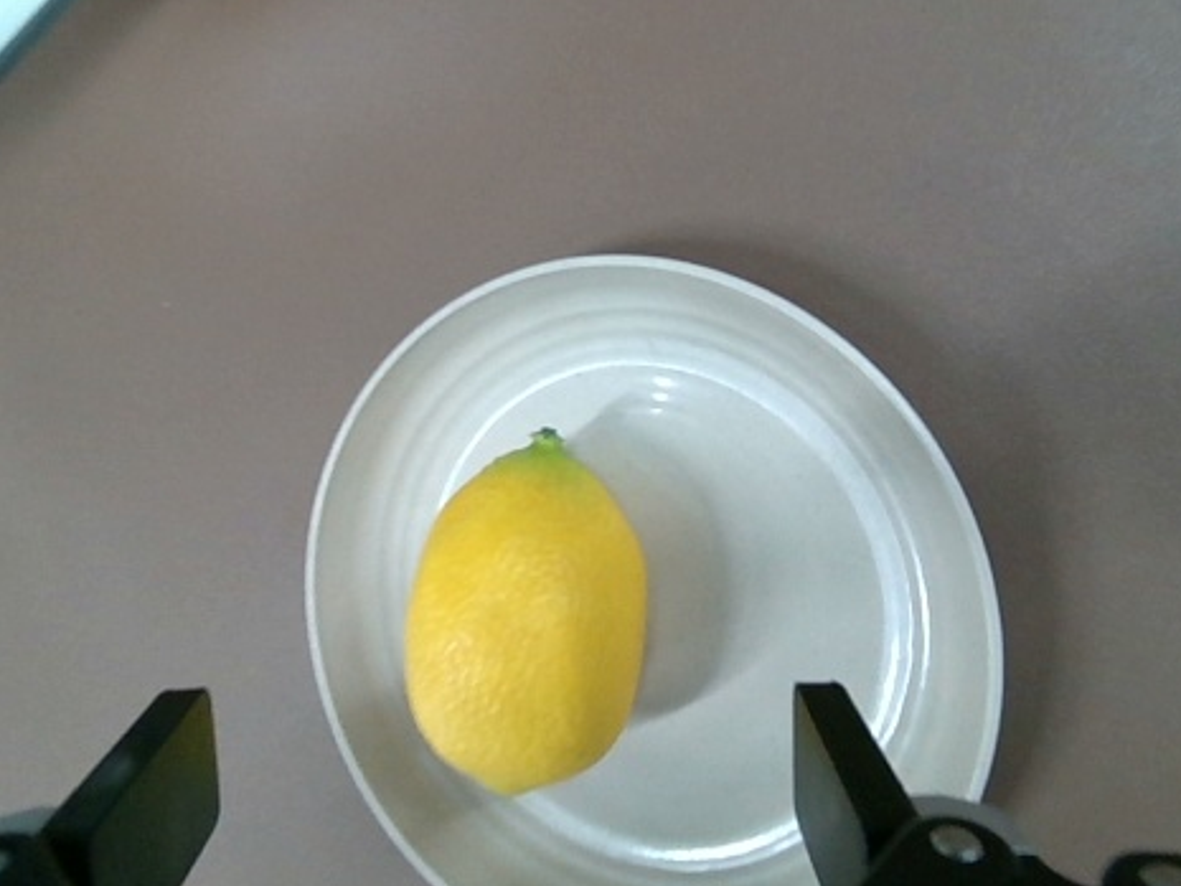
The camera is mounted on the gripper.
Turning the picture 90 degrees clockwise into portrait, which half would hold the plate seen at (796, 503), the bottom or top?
bottom

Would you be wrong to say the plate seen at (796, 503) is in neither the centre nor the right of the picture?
yes

